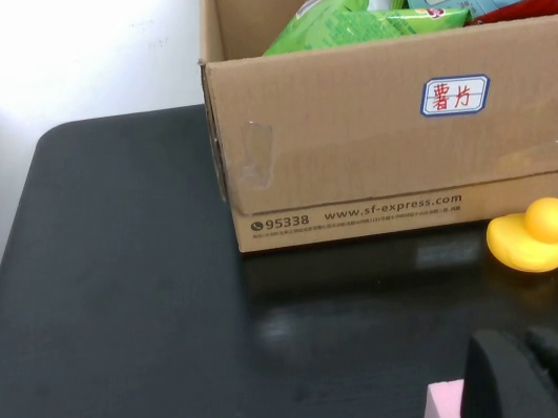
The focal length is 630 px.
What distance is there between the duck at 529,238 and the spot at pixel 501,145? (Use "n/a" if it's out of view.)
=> 6.3 centimetres
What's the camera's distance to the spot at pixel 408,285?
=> 41.1 centimetres
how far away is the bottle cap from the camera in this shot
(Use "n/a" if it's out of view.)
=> n/a
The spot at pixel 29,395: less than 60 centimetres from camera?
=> yes
